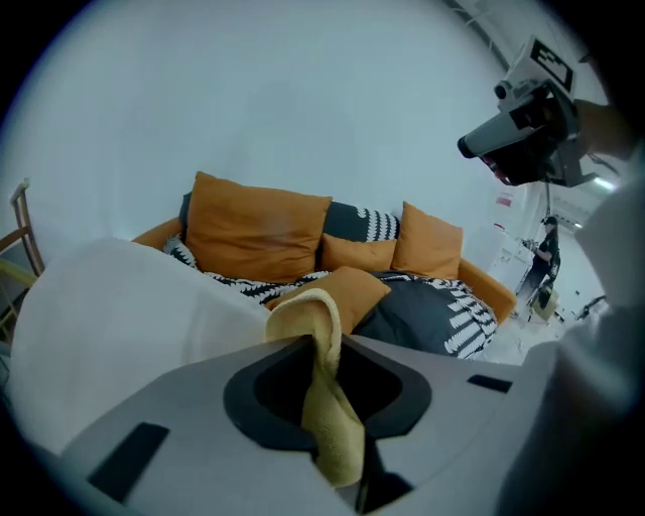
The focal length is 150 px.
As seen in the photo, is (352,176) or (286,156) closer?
(286,156)

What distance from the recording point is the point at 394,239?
31.31 inches

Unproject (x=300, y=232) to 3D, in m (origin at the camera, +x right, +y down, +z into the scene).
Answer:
(-0.079, -0.089, 0.538)

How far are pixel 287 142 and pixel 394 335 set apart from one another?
2.760 ft

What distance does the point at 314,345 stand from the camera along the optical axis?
95 millimetres

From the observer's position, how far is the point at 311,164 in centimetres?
62.8

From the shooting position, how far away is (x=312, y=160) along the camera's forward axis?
620 millimetres

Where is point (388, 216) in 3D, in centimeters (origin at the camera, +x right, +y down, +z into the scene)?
(36.9, -23.1, 80.2)

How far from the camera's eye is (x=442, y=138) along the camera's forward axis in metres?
0.673

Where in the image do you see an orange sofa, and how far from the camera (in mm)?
(257, 227), 482 mm

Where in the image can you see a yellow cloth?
(326, 399)

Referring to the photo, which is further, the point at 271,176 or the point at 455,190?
the point at 455,190

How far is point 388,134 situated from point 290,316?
93.2cm

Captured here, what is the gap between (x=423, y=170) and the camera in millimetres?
759

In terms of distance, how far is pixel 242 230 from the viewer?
0.469m

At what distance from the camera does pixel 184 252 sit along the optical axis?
1.367ft

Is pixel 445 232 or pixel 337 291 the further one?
pixel 445 232

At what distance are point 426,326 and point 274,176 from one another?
0.854 meters

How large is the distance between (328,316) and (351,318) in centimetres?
25.9
